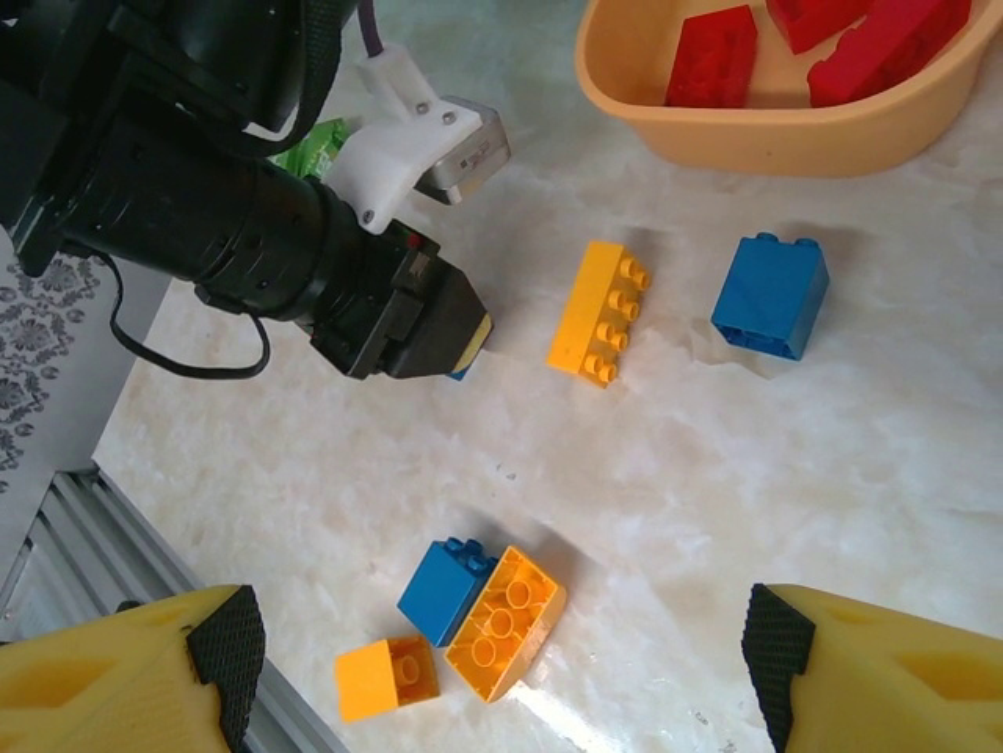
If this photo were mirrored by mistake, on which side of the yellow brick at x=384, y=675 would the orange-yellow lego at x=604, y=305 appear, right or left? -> left
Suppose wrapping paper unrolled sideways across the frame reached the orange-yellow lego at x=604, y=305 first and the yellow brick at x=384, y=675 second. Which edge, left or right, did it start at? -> right
